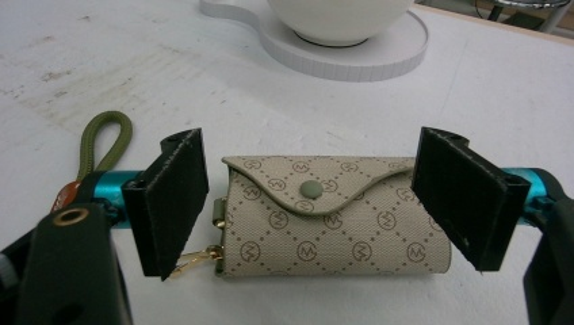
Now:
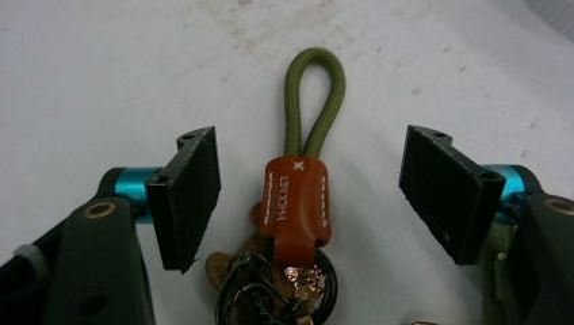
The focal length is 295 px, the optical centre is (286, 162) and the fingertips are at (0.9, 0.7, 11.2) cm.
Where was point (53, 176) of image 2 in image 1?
out of view
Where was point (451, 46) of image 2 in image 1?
[216, 90]
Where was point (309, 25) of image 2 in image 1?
[112, 98]
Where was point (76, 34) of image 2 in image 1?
out of view
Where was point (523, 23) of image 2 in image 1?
[267, 66]
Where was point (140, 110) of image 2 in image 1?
out of view
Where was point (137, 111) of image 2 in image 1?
out of view
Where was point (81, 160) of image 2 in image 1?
out of view
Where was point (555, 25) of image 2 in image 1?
[285, 63]
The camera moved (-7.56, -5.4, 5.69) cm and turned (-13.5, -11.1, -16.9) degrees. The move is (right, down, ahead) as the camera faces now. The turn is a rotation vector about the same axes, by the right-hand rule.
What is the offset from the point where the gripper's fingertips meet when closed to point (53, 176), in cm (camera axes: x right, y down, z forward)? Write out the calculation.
Same point in image 1: out of view, so can't triangulate
Estimated depth ≈ 11.8 cm
Right of the camera = (x - centre x) * depth / focal length = (53 - 286) * 11.8 / 295 = -9.3 cm
Down from the camera = (y - centre y) * depth / focal length = (176 - 162) * 11.8 / 295 = 0.6 cm
From the fingertips = (right, down, depth) - fingertips = (-9.3, 0.6, 11.8) - (0.9, 0.7, 11.2) = (-10.2, -0.1, 0.6) cm
Between the fingers? no
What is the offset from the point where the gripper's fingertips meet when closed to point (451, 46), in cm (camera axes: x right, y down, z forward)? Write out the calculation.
Same point in image 1: (216, 90)
Lens distortion: small
Without the rotation = (216, 90) rotated by (13.5, 11.1, 16.9) degrees = (306, 3)
Shift in x = 306 - 451 = -145 px
Pixels from centre = 306 - 286 = 20 px
Depth = (focal length * move right - pixels from centre * move ahead) / shift = (295 * (-7.56) - 20 * 5.69) / (-145) = (-2230.2 - 113.8) / (-145) = -2344 / (-145) = 16.2 cm
Right of the camera = (x - centre x) * depth / focal length = (451 - 286) * 16.2 / 295 = 9.1 cm
Down from the camera = (y - centre y) * depth / focal length = (46 - 162) * 16.2 / 295 = -6.4 cm
From the fingertips = (right, down, depth) - fingertips = (9.1, -6.4, 16.2) - (0.9, 0.7, 11.2) = (8.2, -7.1, 5.0) cm
Between the fingers? no
